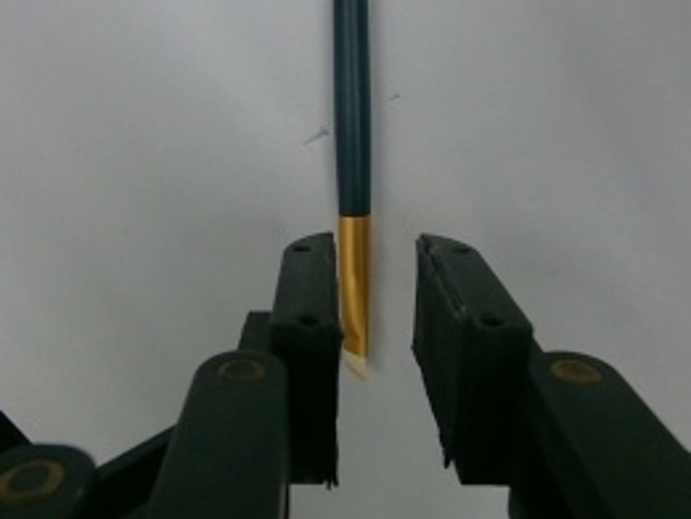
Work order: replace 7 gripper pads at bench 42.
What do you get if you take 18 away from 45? Taking 18 away from 45 leaves 27.
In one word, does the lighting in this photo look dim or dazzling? Dim
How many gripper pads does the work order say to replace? The work order says to replace 7 gripper pads.
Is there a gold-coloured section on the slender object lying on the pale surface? Yes, near its tip.
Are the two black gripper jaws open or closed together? The gripper jaws are open, with a gap between them.
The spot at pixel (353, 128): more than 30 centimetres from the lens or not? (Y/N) N.
